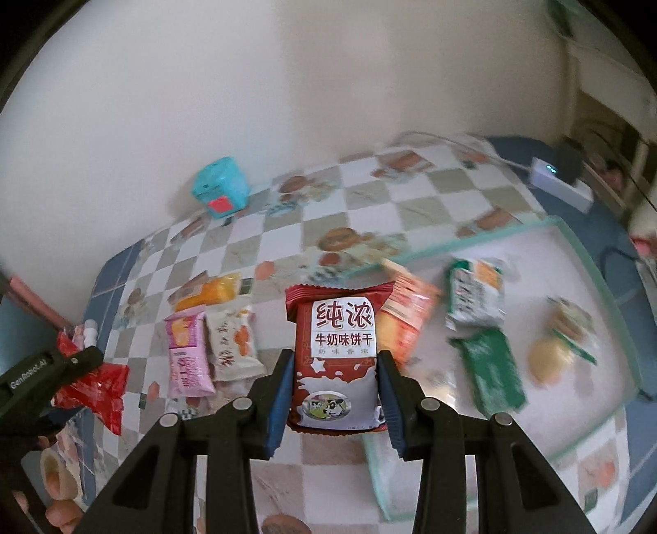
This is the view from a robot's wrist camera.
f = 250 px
camera to the surface at (196, 394) distance pls
I need it in mm. Roughly is fine. 243
The surface at (157, 180) further away than the surface at (406, 226)? Yes.
Give me the difference in range between the surface at (465, 122) and the surface at (170, 106), the first being farther. I need it in mm. Roughly is fine. 68
For my depth test, please say which of the surface at (227, 109) and the surface at (322, 348) is the farther object. surface at (227, 109)
How much is the distance from the surface at (227, 109) to the surface at (196, 394) in mm? Roughly is fine. 436
Could you tell me how far apart the surface at (170, 106) and the surface at (465, 122) really are in mm? Roughly is fine. 545
